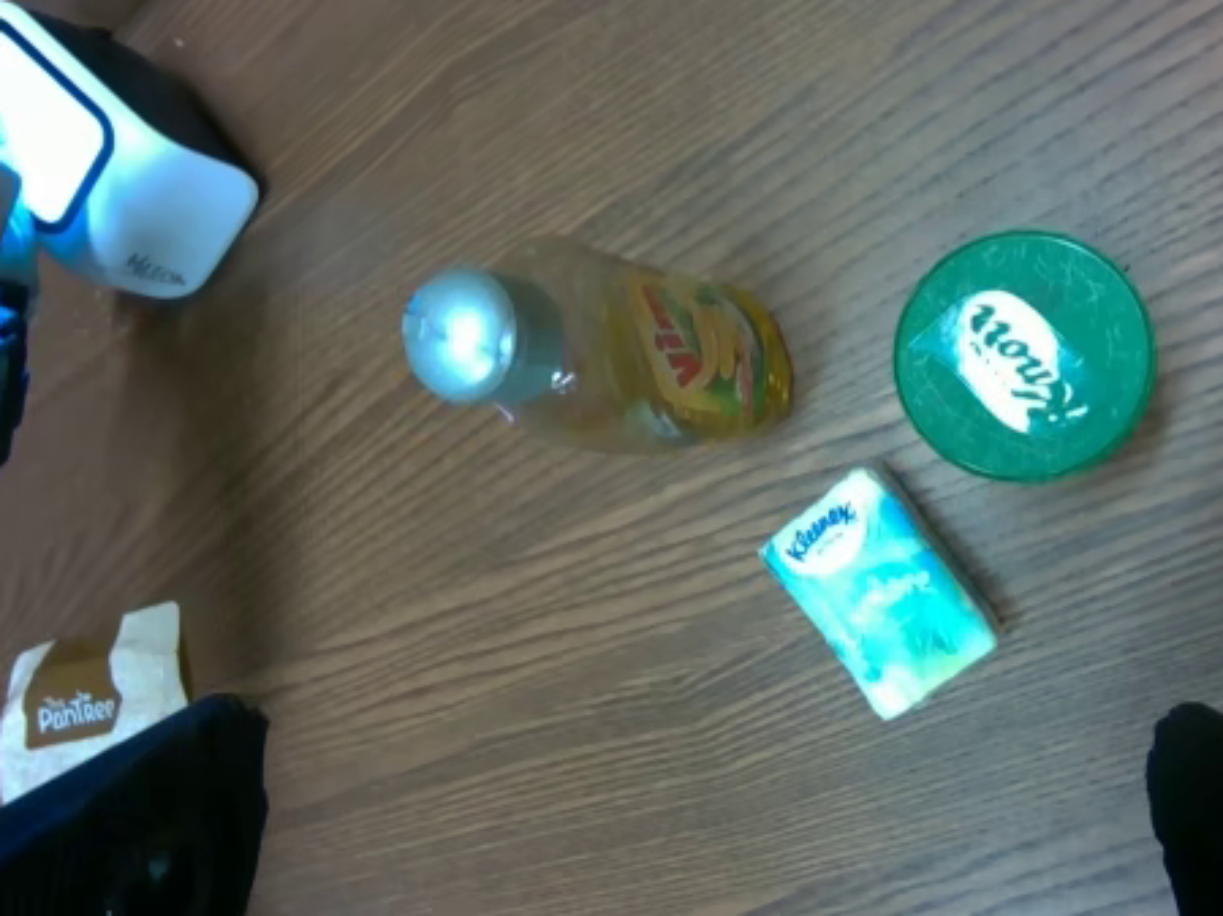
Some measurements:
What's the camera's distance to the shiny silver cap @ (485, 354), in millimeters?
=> 197 millimeters
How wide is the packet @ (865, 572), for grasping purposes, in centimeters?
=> 5.0 centimeters
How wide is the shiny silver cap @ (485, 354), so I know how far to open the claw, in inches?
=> 1.4 inches
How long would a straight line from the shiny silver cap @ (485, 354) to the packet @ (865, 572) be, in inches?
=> 6.2 inches
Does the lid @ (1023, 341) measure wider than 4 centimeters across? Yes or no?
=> yes
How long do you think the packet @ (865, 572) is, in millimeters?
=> 72 millimeters
